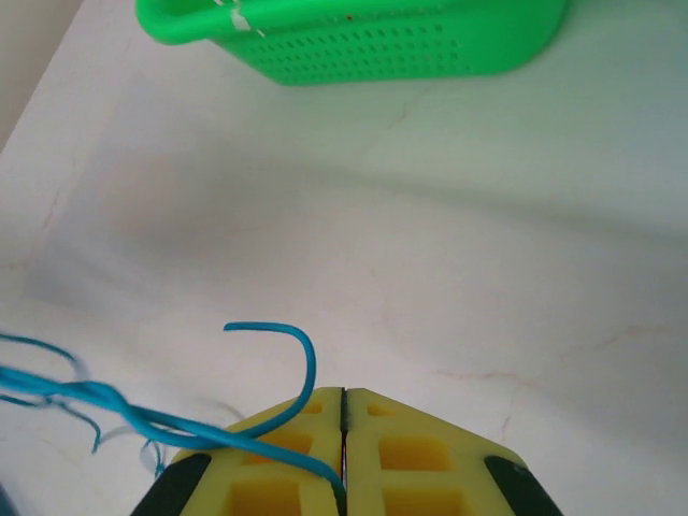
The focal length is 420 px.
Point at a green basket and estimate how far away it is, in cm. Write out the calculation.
Location: (299, 42)
Endpoints: (162, 42), (547, 42)
Size in pixels = 547 - 162 = 385 px
True size ≈ 20.5 cm
Distance from the camera = focal length * true size / size in pixels = 420 * 20.5 / 385 = 22.4 cm
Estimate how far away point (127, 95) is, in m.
0.424
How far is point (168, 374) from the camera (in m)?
0.279
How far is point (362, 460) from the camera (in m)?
0.062
